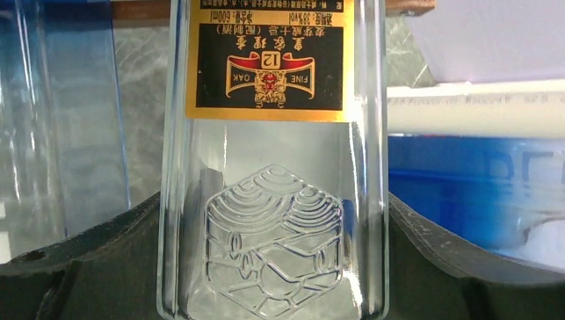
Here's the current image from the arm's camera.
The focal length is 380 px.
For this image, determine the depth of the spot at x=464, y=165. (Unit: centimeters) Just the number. 22.9
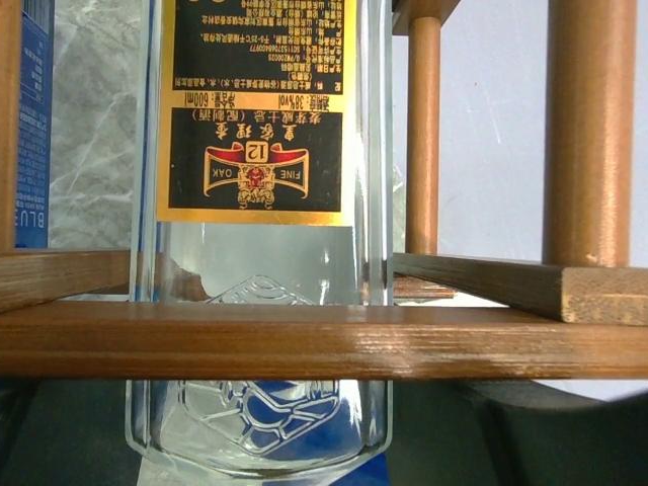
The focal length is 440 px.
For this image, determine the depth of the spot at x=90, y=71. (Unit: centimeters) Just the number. 22.2
